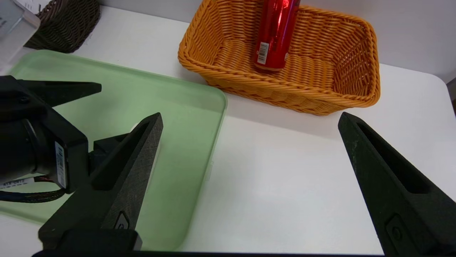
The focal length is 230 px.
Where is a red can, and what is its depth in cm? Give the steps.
Pixel: (279, 14)
Opposite edges: (259, 30), (292, 36)
Apparent size = sqrt((292 - 259)**2 + (36 - 30)**2) = 34 px
True size ~ 5.5 cm
Distance from the camera = focal length * true size / apparent size = 230 * 5.5 / 34 = 37.2 cm
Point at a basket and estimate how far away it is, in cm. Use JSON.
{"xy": [326, 82], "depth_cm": 42.4}
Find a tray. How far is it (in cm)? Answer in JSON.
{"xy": [140, 94], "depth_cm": 40.2}
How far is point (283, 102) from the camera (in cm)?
38.9
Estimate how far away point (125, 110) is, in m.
0.384
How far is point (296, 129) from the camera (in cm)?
38.7
